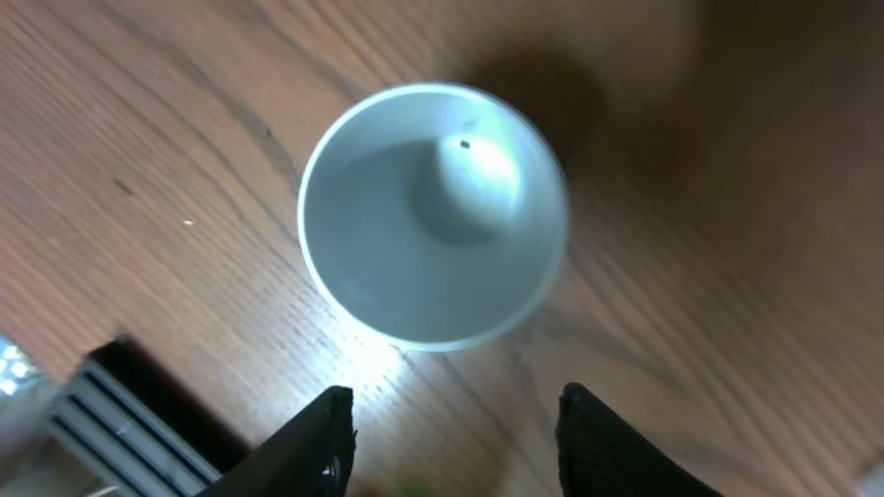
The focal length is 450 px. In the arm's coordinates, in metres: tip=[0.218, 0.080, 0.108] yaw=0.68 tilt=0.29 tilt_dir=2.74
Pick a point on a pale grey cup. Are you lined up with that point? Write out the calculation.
Pale grey cup: pixel (434, 206)
Going straight down, the gripper lands at: (462, 329)
Gap right in the image ≈ -0.022 m
Gap up in the image ≈ 0.030 m
Image right, in the arm's axes = (cos(yaw), sin(yaw)) = (cos(0.68), sin(0.68)) = (0.778, 0.629)
Image up, in the arm's axes = (-sin(yaw), cos(yaw)) = (-0.629, 0.778)
Move = gap right × image right + gap up × image up = -0.022 × (0.778, 0.629) + 0.030 × (-0.629, 0.778) = (-0.036, 0.010) m
Goal = tip + move = (0.218, 0.080) + (-0.036, 0.010) = (0.182, 0.090) m
Distance to move = √((-0.036)² + 0.010²) = 0.037 m
Lined up (within 0.02 m)? 0.037 ≥ 0.02, so no
